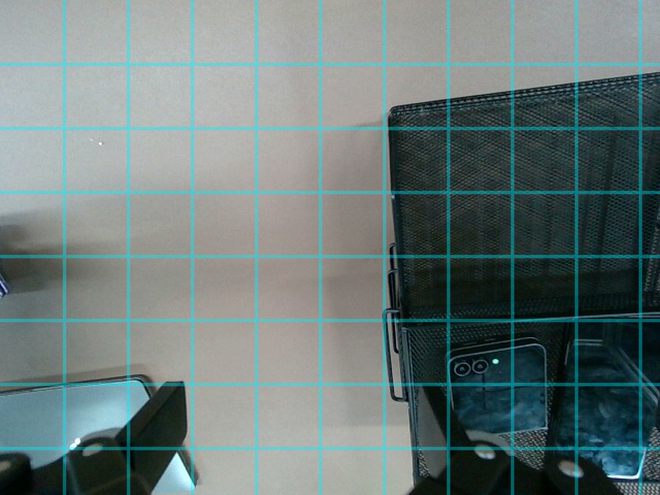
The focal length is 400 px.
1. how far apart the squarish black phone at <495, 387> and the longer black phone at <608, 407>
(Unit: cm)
8.7cm
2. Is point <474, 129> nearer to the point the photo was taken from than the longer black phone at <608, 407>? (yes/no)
no
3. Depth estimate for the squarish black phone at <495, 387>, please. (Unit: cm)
30.3cm
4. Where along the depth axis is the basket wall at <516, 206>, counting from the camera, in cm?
38.6cm
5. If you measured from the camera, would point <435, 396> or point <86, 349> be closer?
point <435, 396>
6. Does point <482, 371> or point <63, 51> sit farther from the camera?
point <63, 51>
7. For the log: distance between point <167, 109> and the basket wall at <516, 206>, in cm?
35.5cm
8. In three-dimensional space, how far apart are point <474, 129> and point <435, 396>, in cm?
29.5cm
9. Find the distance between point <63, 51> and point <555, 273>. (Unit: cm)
53.5cm
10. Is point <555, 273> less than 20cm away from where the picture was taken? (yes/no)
no
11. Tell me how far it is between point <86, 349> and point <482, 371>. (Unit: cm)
49.6cm
